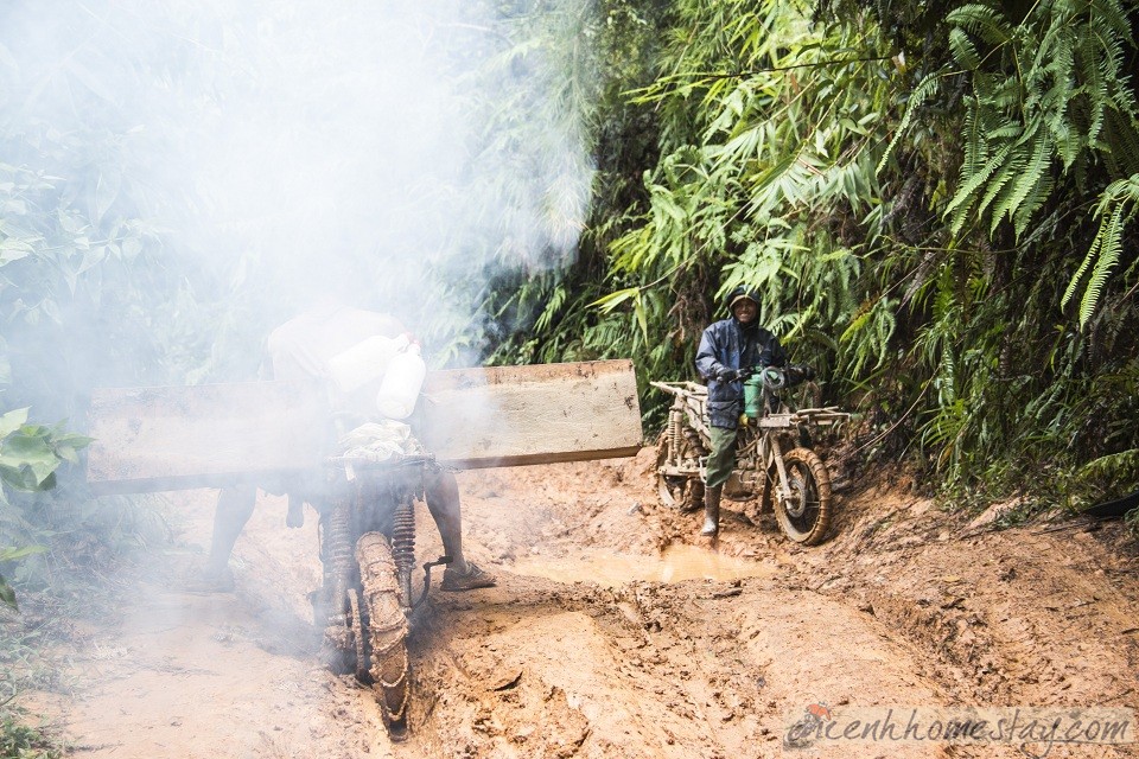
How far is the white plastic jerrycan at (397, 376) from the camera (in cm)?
464.5
